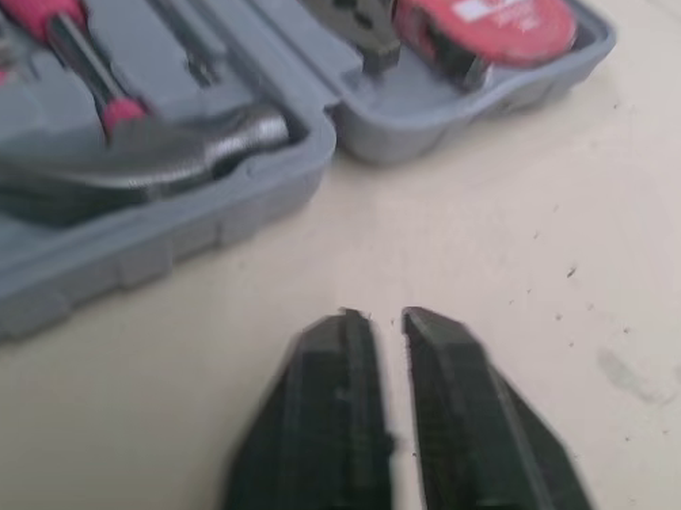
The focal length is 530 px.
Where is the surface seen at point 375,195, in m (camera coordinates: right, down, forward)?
(0.010, -0.017, 0.160)

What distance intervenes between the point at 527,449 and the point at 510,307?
87mm

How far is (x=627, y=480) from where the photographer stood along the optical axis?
0.12m

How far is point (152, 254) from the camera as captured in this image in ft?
0.40

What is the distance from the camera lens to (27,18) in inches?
6.16

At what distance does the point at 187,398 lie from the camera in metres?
0.12

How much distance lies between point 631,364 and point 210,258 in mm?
116

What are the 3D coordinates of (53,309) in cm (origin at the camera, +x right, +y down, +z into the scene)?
(-6.2, 1.2, 11.6)

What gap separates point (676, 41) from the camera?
234 mm

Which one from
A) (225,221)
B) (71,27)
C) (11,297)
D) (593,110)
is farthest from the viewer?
(593,110)

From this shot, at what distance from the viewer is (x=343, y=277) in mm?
143

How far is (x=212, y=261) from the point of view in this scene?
13.9 centimetres

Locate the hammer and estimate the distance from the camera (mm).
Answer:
[130,160], 123 mm

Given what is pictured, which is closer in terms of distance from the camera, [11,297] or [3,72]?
[11,297]

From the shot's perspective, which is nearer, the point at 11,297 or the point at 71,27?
the point at 11,297

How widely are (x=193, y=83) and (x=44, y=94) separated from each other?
0.121 ft

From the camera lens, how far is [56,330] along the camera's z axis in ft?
0.40
